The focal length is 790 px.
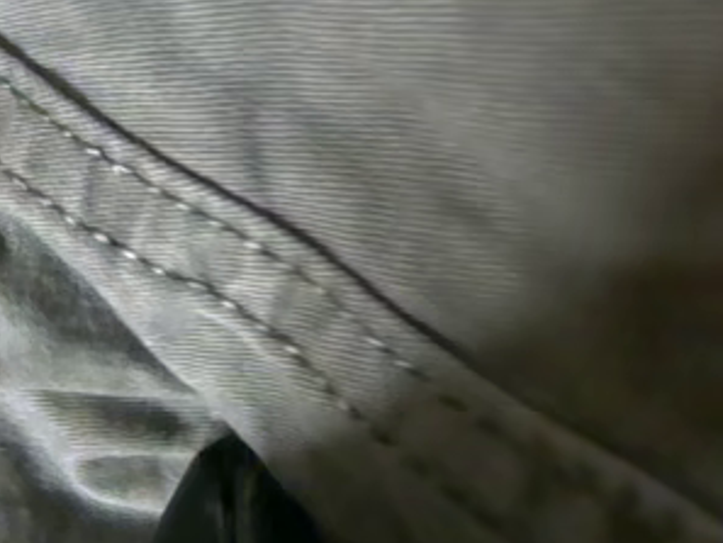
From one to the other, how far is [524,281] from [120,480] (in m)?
0.057

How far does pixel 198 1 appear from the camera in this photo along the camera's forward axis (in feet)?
0.286

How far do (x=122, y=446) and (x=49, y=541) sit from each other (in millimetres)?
20

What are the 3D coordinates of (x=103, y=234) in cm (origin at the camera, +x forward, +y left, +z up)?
(9.2, 3.1, 0.4)

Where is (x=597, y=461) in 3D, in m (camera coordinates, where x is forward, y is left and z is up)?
(0.085, -0.023, -0.019)

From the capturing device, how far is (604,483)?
3.36 inches

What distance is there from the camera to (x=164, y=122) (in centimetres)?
9.0

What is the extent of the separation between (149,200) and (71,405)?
31 millimetres

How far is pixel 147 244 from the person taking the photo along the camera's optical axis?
0.296 feet

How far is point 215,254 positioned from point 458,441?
0.108 ft

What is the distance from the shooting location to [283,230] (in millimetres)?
88

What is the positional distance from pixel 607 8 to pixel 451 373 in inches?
1.54

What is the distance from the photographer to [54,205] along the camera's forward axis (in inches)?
3.68

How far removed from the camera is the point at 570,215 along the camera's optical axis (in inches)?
3.25

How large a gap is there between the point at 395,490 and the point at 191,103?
0.048 metres

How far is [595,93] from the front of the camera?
0.264 ft

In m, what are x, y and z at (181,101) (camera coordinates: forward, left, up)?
(0.090, 0.021, 0.020)

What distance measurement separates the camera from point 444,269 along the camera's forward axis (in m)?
0.087
